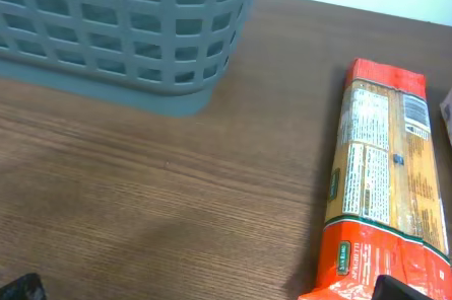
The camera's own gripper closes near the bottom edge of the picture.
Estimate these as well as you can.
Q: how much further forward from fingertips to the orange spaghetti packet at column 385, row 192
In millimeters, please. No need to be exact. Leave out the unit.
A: 142
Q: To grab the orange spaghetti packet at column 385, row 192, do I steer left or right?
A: right
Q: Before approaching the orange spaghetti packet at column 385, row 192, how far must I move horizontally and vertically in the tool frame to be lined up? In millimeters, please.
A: 129 right / 44 down
